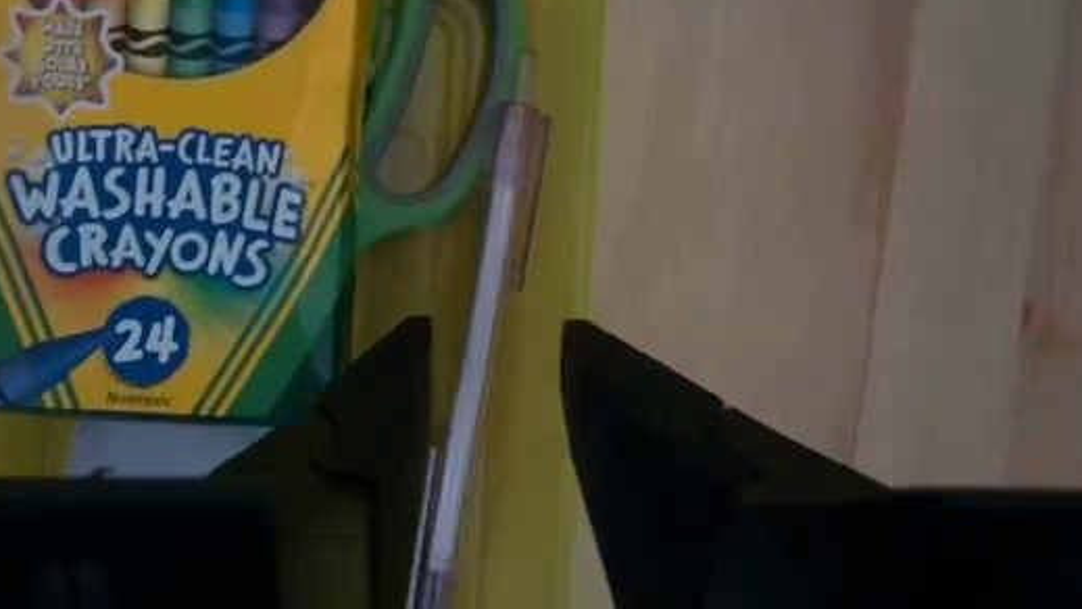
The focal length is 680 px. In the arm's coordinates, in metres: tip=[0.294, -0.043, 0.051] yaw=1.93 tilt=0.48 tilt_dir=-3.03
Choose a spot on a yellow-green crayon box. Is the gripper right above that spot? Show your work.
Yellow-green crayon box: pixel (171, 11)
Where the gripper would land: (466, 345)
Gap right in the image ≈ -0.060 m
Gap up in the image ≈ 0.063 m
Image right, in the arm's axes = (cos(yaw), sin(yaw)) = (cos(1.93), sin(1.93)) = (-0.352, 0.936)
Image up, in the arm's axes = (-sin(yaw), cos(yaw)) = (-0.936, -0.352)
Move = gap right × image right + gap up × image up = -0.060 × (-0.352, 0.936) + 0.063 × (-0.936, -0.352) = (-0.038, -0.078) m
Target = tip + move = (0.294, -0.043) + (-0.038, -0.078) = (0.256, -0.121) m
Distance to move = √((-0.038)² + (-0.078)²) = 0.087 m
Lined up (within 0.02 m)? 0.087 ≥ 0.02, so no
